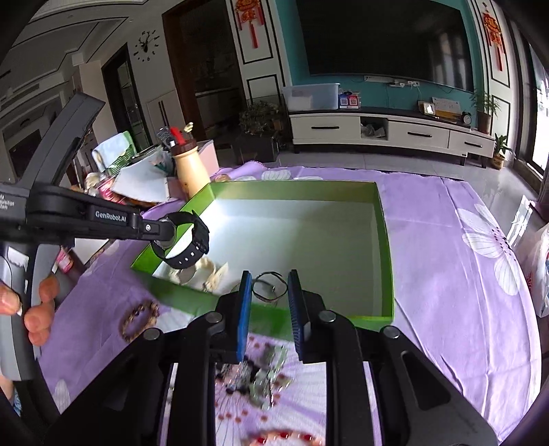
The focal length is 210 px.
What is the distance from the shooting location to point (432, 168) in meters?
1.309

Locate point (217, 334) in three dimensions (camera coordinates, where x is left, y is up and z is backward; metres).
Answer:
(0.021, -0.043, -0.072)

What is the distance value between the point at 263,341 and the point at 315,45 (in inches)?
82.49

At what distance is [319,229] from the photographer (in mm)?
317

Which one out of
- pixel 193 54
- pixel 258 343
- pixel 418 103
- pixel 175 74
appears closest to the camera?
pixel 258 343

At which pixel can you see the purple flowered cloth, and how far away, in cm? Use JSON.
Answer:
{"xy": [446, 223], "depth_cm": 26.9}

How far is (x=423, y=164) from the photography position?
1.381 m

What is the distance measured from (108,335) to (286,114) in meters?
1.984

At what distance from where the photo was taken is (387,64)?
1239mm

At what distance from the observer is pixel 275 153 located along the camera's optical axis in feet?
5.826

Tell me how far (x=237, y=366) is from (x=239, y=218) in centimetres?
25.5

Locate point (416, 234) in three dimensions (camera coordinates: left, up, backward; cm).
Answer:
(-22.2, -1.7, -27.0)

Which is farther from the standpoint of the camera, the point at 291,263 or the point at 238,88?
the point at 238,88

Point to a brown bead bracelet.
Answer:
[139, 318]

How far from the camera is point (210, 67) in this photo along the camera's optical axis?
2996 millimetres

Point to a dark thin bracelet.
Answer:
(271, 286)

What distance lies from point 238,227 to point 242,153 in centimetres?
160.3

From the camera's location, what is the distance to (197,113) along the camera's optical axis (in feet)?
7.973

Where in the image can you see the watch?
(187, 240)

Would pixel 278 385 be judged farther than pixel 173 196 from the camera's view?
No

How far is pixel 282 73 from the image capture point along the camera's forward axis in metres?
1.653
